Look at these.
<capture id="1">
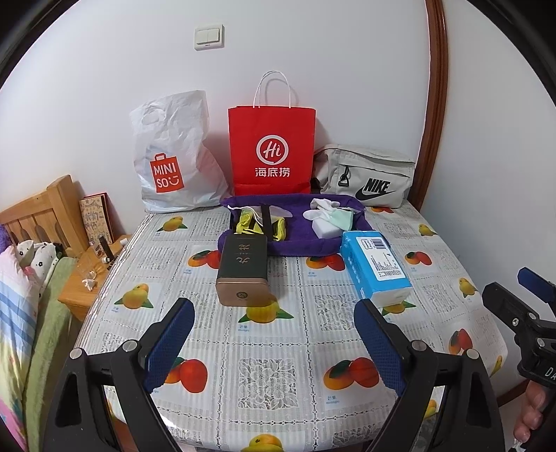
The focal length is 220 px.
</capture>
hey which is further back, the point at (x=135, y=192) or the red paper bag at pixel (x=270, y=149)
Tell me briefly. The point at (x=135, y=192) is the farther one.
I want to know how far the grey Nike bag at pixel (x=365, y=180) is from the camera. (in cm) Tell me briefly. Estimated at 59.8 cm.
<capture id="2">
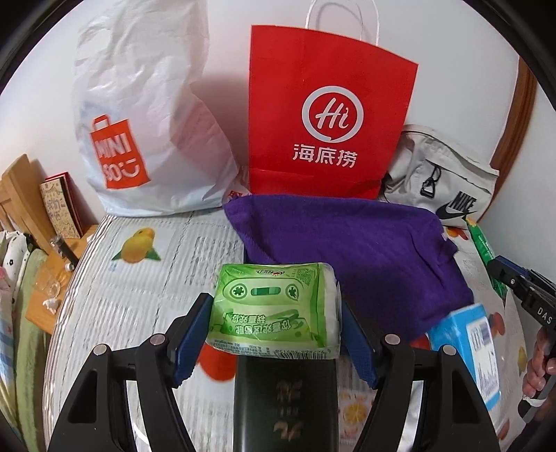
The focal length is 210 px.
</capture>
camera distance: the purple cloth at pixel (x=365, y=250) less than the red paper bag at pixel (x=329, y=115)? no
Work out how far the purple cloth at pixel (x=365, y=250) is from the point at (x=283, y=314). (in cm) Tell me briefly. About 23.3 cm.
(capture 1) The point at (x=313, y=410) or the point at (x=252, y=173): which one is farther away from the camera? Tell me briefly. The point at (x=252, y=173).
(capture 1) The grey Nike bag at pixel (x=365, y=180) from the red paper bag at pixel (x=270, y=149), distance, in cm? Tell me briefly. Just about 28.9 cm.
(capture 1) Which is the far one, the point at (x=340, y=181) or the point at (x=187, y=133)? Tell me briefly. That's the point at (x=340, y=181).
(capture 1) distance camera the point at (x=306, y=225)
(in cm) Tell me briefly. Close to 53.1 cm.
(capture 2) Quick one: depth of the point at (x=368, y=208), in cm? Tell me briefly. About 31.9 cm from the camera.
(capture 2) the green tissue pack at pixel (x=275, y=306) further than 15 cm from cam no
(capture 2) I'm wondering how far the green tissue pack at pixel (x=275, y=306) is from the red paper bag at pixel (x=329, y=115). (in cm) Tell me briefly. roughly 25.5 cm
